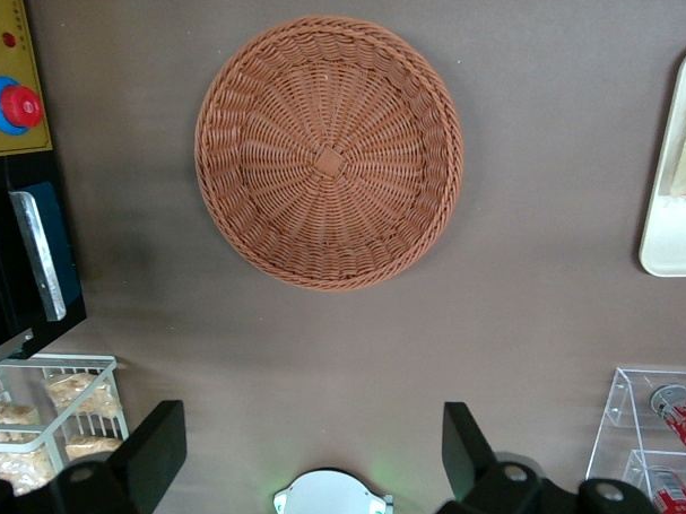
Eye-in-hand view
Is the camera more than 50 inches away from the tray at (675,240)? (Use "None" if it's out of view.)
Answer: No
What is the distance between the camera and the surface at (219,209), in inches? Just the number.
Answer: 20.2
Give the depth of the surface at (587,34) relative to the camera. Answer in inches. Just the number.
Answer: 18.1
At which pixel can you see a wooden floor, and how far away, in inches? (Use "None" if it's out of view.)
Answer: None
